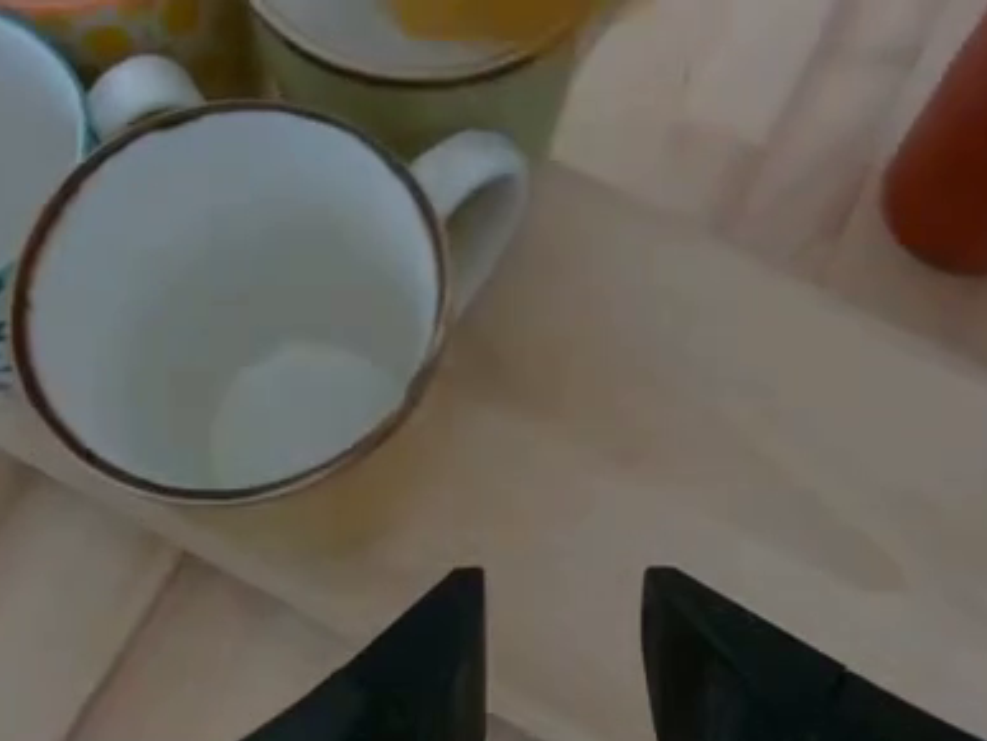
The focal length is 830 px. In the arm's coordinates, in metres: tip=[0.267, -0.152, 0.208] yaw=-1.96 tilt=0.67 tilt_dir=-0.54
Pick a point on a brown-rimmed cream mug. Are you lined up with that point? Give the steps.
Brown-rimmed cream mug: at (258, 263)
Spot straight below the gripper: (459, 694)
Offset right in the image ~ -0.066 m
Offset up in the image ~ 0.108 m
Image right, in the arm's axes = (cos(yaw), sin(yaw)) = (cos(-1.96), sin(-1.96)) = (-0.379, -0.925)
Image up, in the arm's axes = (-sin(yaw), cos(yaw)) = (0.925, -0.379)
Move = offset right * image right + offset up * image up = -0.066 * (-0.379, -0.925) + 0.108 * (0.925, -0.379) = (0.125, 0.020) m
Target = tip + move = (0.267, -0.152) + (0.125, 0.020) = (0.392, -0.132) m
Length of the move = sqrt(0.125**2 + 0.020**2) = 0.127 m
Lined up (within 0.02 m)? 0.127 >= 0.02, so no
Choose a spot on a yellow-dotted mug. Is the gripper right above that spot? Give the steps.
Yellow-dotted mug: at (105, 42)
Spot straight below the gripper: (459, 694)
Offset right in the image ~ -0.105 m
Offset up in the image ~ 0.156 m
Image right, in the arm's axes = (cos(yaw), sin(yaw)) = (cos(-1.96), sin(-1.96)) = (-0.379, -0.925)
Image up, in the arm's axes = (-sin(yaw), cos(yaw)) = (0.925, -0.379)
Move = offset right * image right + offset up * image up = -0.105 * (-0.379, -0.925) + 0.156 * (0.925, -0.379) = (0.184, 0.038) m
Target = tip + move = (0.267, -0.152) + (0.184, 0.038) = (0.451, -0.114) m
Length of the move = sqrt(0.184**2 + 0.038**2) = 0.188 m
Lined up (within 0.02 m)? 0.188 >= 0.02, so no
